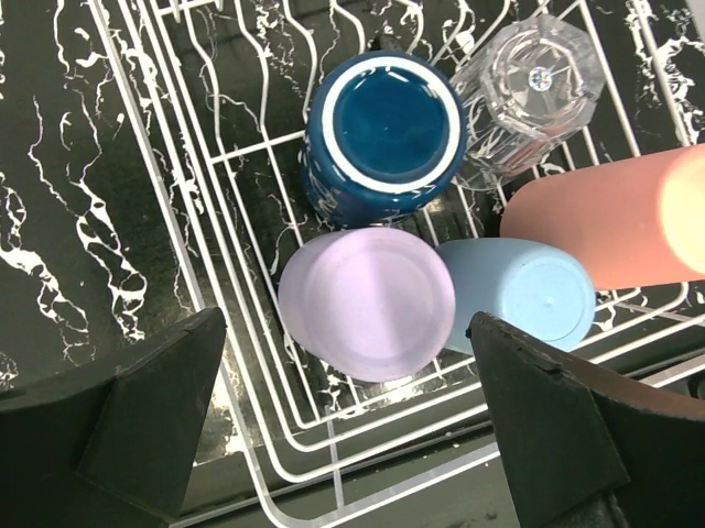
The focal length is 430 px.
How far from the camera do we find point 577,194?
0.783 feet

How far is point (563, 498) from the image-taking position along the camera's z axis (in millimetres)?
86

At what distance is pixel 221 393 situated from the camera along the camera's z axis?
0.308 meters

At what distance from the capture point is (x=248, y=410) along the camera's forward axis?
308mm

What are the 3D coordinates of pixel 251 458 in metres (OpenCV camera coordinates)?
(-0.048, 0.090, 0.202)

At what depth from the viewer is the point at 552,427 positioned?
0.091 metres

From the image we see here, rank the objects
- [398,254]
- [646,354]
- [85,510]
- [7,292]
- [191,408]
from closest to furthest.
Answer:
1. [85,510]
2. [191,408]
3. [398,254]
4. [7,292]
5. [646,354]

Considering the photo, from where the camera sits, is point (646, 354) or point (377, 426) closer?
point (377, 426)

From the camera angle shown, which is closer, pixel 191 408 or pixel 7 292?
pixel 191 408

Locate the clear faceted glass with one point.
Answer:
(529, 92)

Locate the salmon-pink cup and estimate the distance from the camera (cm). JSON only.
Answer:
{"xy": [617, 220], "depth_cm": 20.6}

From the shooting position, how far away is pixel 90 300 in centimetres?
30.2

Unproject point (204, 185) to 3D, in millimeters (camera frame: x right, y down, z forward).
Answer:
(-100, -55, 286)

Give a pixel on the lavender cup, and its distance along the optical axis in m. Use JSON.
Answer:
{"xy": [366, 303], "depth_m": 0.165}

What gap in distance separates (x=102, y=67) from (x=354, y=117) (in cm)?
21.9

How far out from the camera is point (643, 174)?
0.199 meters

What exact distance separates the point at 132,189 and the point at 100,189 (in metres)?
0.022

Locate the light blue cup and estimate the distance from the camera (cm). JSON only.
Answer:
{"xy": [518, 298], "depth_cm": 20.0}

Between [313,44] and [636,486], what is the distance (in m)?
0.339

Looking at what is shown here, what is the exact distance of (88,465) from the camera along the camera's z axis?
0.240ft

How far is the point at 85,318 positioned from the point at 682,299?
1.496 feet

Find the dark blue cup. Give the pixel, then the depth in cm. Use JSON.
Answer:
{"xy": [386, 132], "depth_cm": 21.7}
